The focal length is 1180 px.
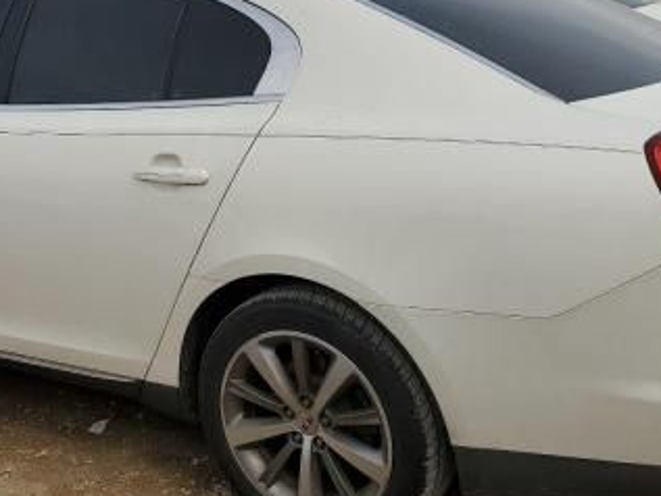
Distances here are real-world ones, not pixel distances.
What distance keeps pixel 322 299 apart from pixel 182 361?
0.57 metres

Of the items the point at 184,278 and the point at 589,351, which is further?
the point at 184,278

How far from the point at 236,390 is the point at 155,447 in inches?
32.0

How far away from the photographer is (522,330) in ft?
9.02

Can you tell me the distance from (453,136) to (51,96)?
4.67ft

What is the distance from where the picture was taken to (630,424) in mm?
2704

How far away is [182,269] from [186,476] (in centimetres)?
82

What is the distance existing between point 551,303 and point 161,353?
48.5 inches

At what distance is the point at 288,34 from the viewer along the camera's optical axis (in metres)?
3.23

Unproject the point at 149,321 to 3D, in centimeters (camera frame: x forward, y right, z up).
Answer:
(340, -53, -21)

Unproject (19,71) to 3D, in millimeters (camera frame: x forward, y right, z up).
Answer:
(3744, -998, 566)

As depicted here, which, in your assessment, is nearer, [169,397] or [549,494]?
[549,494]

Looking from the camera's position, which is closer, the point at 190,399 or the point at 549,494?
the point at 549,494

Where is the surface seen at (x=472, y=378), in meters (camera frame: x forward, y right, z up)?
(2.83, 0.34, -0.31)

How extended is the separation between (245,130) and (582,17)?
3.52 feet

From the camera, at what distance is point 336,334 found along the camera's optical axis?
118 inches

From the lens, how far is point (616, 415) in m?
2.71

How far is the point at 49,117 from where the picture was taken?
3585mm

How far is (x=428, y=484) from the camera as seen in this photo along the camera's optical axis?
3.00 meters

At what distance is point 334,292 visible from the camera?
9.91 feet

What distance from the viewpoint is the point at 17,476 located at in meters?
3.74
